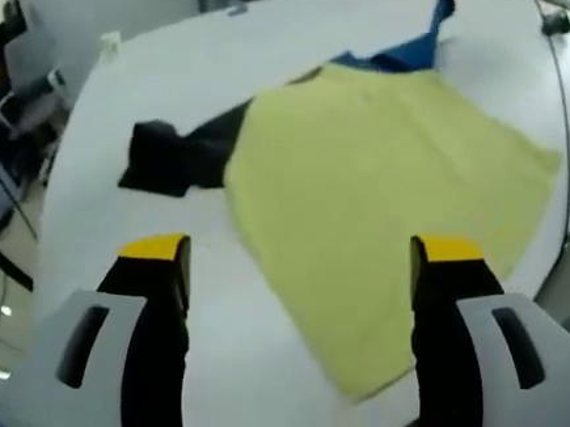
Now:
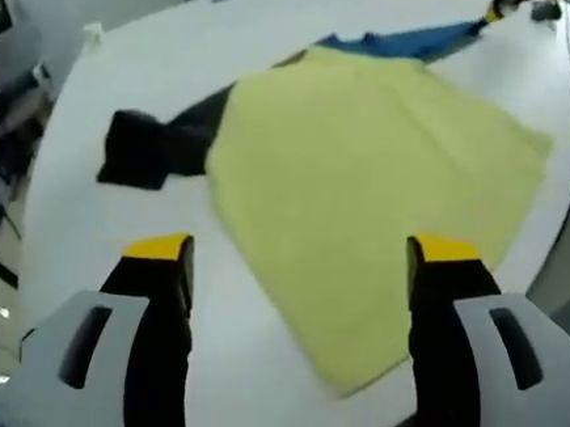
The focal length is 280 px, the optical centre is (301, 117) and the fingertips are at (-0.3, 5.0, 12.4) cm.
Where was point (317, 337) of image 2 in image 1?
[329, 343]
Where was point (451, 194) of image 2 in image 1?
[457, 205]
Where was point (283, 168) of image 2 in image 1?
[299, 181]
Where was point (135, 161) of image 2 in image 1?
[157, 171]
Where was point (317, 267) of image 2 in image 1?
[329, 276]
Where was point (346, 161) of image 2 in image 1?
[358, 175]
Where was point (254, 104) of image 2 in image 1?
[271, 118]
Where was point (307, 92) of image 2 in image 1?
[322, 108]
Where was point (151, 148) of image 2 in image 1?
[172, 161]
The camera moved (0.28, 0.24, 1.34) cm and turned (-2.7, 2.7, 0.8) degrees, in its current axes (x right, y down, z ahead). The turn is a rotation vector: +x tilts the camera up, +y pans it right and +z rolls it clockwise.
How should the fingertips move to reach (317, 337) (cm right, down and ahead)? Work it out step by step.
Match in image 1: (329, 343)
Lens distortion: too large to triangulate
Depth by eye ≈ 15.2 cm
Right of the camera ≈ 1.2 cm
Down from the camera ≈ 15.6 cm
Offset = (right, down, depth) - fingertips = (1.2, 15.6, 15.2) - (-0.3, 5.0, 12.4) = (1.5, 10.6, 2.8) cm
Between the fingers? no
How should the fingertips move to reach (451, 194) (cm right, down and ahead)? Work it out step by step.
Match in image 1: (457, 205)
Lens distortion: too large to triangulate
Depth by eye ≈ 23.6 cm
Right of the camera ≈ 14.6 cm
Down from the camera ≈ 7.5 cm
Offset = (right, down, depth) - fingertips = (14.6, 7.5, 23.6) - (-0.3, 5.0, 12.4) = (14.9, 2.5, 11.2) cm
Between the fingers? no
